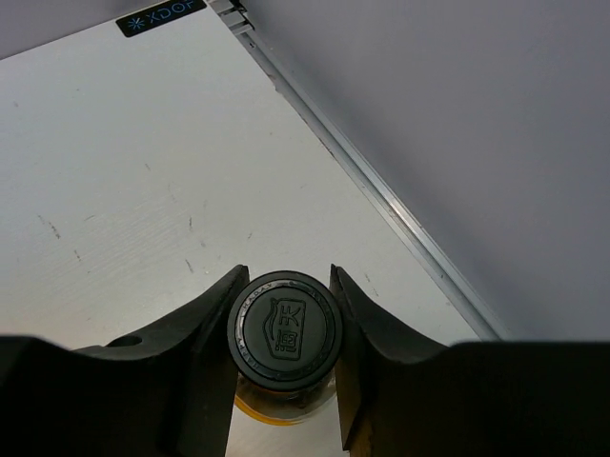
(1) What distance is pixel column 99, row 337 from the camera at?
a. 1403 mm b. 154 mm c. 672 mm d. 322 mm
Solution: d
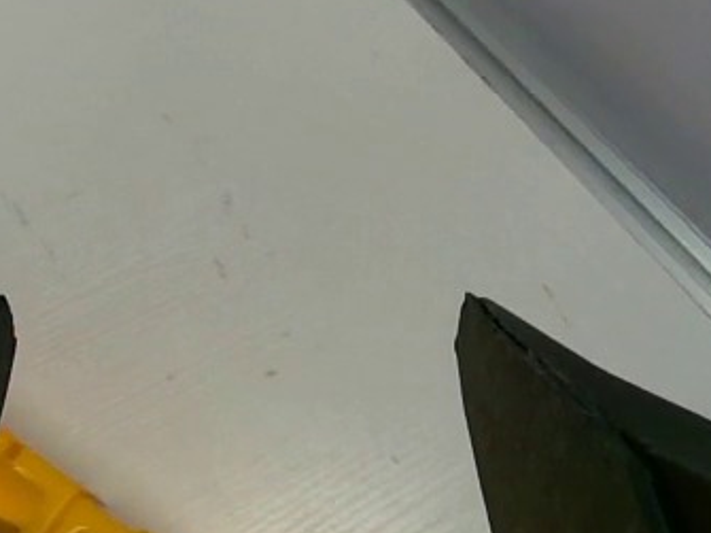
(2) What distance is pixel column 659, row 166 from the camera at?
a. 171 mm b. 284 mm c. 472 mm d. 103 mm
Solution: c
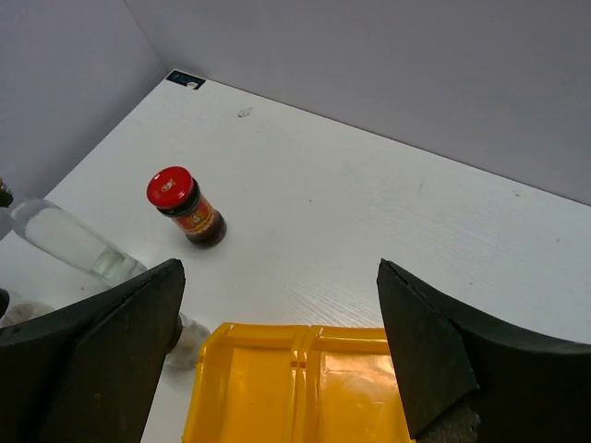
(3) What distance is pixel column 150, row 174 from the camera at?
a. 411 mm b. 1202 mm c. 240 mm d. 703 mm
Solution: d
